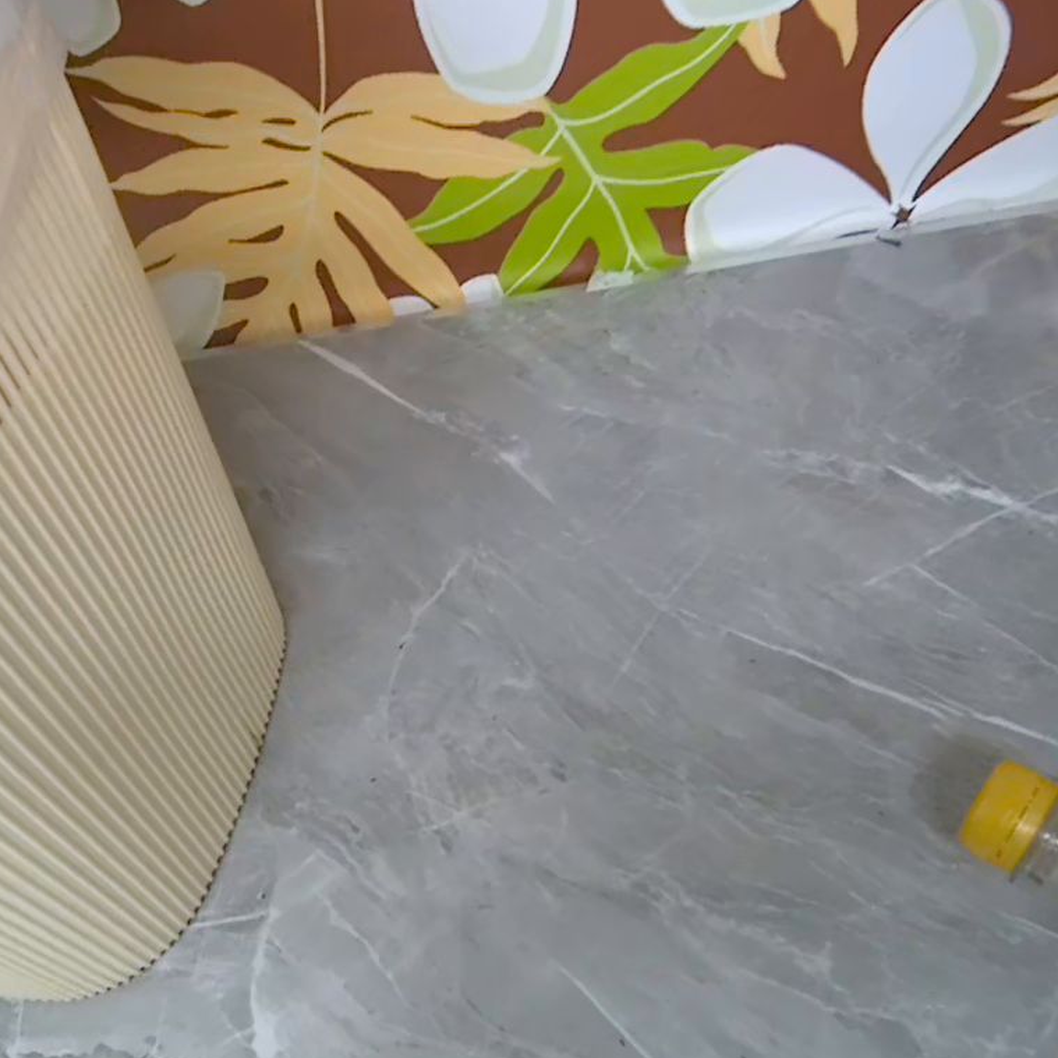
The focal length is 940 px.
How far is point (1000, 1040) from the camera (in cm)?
28.3
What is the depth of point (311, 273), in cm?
56.9
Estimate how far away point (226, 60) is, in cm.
47.9
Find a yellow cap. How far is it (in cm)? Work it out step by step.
Position in the image: (1012, 809)
Edges: (983, 858), (1035, 771)
Apparent size = sqrt((1035 - 983)^2 + (858 - 771)^2) = 101 px
Actual size: about 2.9 cm
Depth = focal length * actual size / apparent size = 940 * 2.9 / 101 = 27.0 cm
